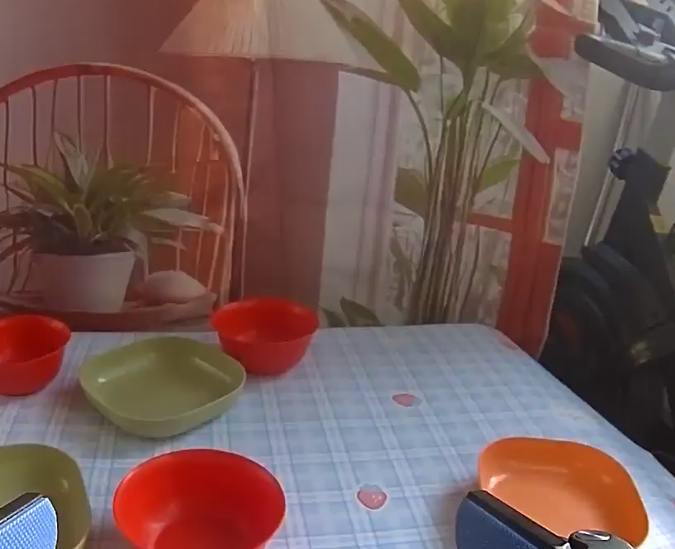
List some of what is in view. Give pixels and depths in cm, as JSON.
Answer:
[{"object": "exercise bike", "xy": [667, 236], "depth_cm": 90.1}, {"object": "checked table", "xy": [435, 435], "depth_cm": 59.7}, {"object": "orange plate", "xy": [563, 489], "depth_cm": 52.5}]

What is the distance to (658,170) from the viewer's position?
911 mm

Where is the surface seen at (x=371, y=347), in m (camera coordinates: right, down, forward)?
(0.042, 0.090, 0.768)

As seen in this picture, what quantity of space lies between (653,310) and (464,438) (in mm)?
506

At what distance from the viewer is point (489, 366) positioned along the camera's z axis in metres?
0.74

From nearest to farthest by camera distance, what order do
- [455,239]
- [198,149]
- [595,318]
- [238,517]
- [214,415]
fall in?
[238,517] < [214,415] < [198,149] < [455,239] < [595,318]

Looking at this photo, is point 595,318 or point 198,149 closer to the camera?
point 198,149

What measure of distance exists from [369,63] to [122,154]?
35.3 centimetres

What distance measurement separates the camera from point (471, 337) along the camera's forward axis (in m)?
0.82

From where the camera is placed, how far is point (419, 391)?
677 millimetres

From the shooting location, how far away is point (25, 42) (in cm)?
69.0

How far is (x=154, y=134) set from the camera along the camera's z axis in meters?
0.78

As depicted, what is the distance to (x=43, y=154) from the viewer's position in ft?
2.46

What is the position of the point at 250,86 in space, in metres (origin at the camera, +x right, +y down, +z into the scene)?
(-0.109, -0.249, 0.788)

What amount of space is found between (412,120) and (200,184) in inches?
12.11

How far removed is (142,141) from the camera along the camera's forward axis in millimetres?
779

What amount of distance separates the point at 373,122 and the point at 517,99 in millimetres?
228
